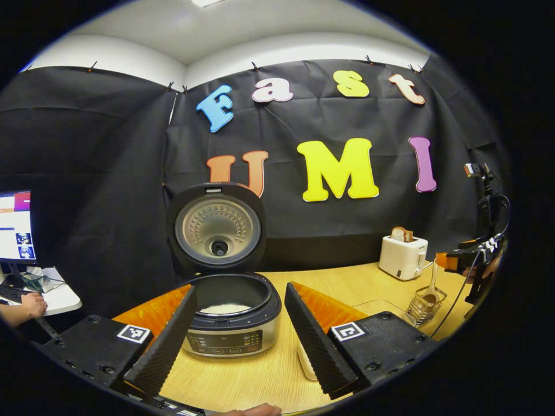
Of the two, point <189, 268> and point <213, 117>, the one nearest the camera is point <189, 268>.
Of the two, point <123, 219> and the rice cooker at <230, 329>, the one nearest the camera is the rice cooker at <230, 329>.
Of the two, point <206, 344> and point <150, 153>, the one nearest the camera is point <206, 344>.
Looking through the camera, point <270, 110> is about 78.8 centimetres away.
